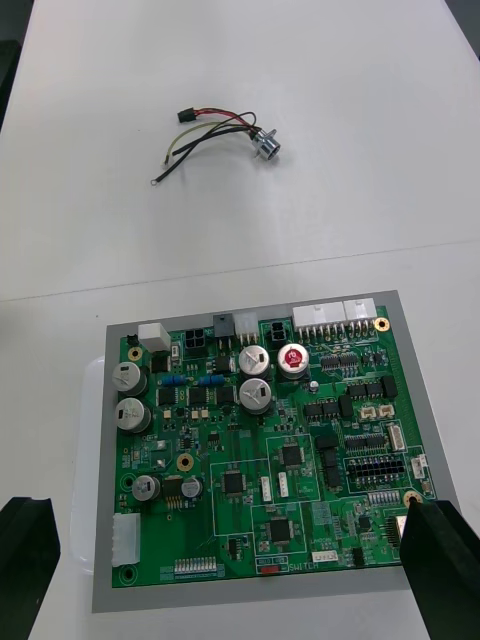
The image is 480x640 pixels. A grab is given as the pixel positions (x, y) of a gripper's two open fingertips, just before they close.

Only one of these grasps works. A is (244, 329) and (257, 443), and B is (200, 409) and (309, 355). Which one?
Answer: A

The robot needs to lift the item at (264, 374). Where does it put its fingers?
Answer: [[252, 326], [259, 445]]

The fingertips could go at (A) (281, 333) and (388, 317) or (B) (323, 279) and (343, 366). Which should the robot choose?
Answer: B

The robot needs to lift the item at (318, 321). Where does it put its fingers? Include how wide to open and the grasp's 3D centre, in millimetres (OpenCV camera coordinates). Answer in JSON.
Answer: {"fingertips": [[327, 292], [339, 350]], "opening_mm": 40, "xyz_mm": [62, 0, 247]}

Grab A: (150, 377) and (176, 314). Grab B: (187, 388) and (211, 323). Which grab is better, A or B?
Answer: A

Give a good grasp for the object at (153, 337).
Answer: [[152, 370], [176, 321]]

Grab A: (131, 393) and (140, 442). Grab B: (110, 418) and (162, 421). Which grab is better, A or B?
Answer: B

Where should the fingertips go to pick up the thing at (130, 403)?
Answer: [[104, 415], [169, 416]]

